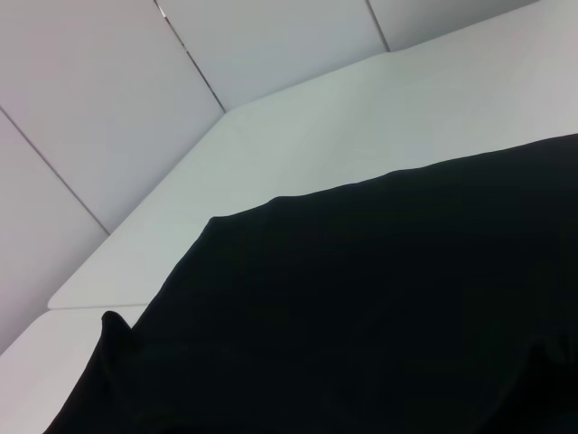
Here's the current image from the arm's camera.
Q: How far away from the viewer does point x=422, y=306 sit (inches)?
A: The depth is 16.5 inches.
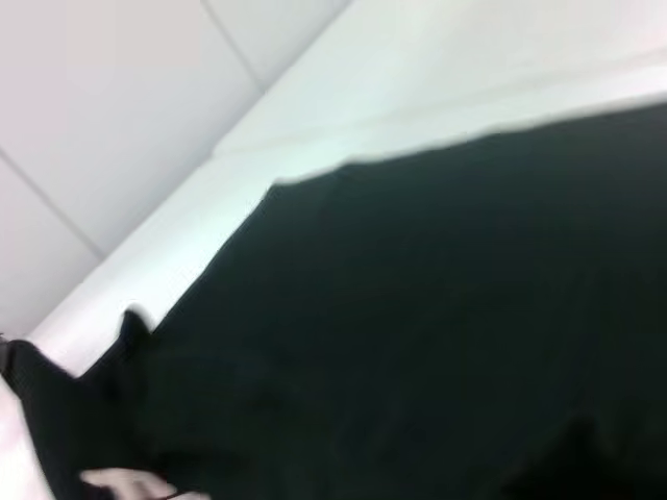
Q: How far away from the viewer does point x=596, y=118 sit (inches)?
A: The depth is 18.4 inches.
